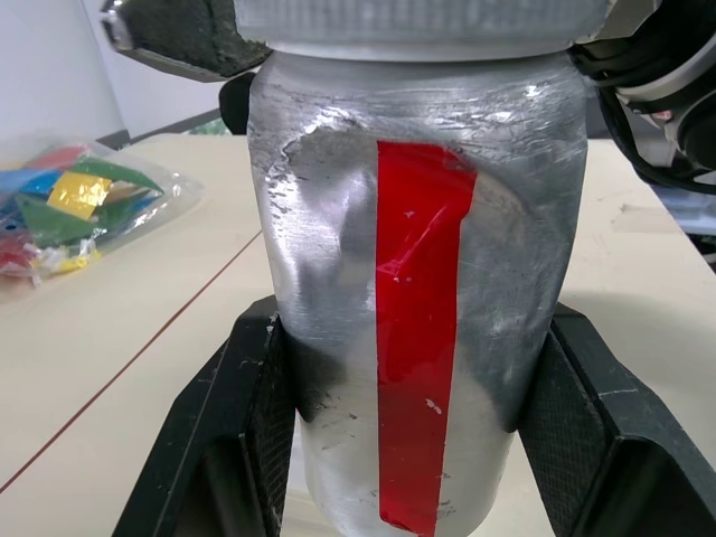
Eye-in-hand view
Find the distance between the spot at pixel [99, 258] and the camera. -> Approximately 360mm.
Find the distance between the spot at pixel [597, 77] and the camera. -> Approximately 219mm.
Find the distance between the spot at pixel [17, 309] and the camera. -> Approximately 309mm.
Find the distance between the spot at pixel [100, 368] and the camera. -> Approximately 255mm.
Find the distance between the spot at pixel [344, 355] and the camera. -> Approximately 68mm.
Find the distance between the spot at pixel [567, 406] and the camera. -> Approximately 65mm.
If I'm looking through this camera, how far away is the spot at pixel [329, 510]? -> Approximately 94mm.
